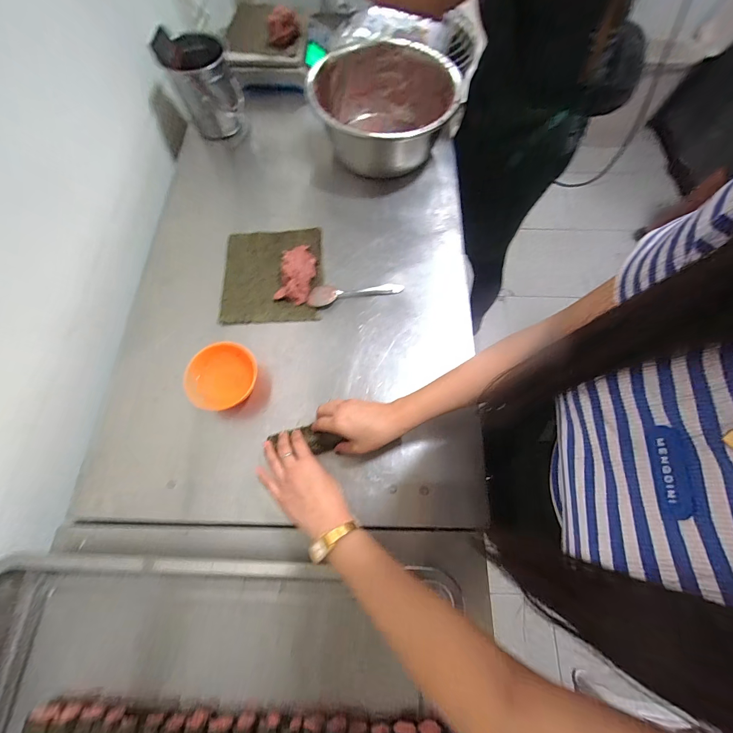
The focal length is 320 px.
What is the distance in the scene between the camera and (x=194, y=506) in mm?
466

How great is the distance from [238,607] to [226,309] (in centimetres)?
45.1

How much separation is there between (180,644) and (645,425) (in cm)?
57.1

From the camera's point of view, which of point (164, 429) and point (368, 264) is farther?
point (368, 264)

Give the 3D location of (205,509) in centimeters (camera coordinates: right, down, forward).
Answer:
(-23.2, 20.6, 46.5)

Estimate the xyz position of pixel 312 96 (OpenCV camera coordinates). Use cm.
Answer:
(-9.8, -48.8, 58.4)

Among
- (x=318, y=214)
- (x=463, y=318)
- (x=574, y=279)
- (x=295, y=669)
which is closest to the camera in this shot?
(x=295, y=669)

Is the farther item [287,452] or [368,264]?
[368,264]

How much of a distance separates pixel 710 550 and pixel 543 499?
32.2 cm

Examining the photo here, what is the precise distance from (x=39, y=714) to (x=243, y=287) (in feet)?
1.980

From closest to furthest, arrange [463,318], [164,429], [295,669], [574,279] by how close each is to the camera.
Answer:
[295,669] < [164,429] < [463,318] < [574,279]

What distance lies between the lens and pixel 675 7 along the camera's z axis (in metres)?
0.551

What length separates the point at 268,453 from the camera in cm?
43.9

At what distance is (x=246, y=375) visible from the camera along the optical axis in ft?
1.678

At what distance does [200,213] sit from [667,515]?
775 millimetres

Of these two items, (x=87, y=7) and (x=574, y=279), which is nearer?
(x=87, y=7)

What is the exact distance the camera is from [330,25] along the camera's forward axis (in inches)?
34.20

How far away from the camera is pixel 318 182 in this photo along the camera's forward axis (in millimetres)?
708

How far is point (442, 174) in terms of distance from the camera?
0.696 metres

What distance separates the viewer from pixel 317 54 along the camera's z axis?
81.8cm

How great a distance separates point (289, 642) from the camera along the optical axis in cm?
41.6

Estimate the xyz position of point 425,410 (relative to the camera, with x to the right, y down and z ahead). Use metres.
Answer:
(0.076, 0.056, 0.413)

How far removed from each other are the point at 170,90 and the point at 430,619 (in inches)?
40.81
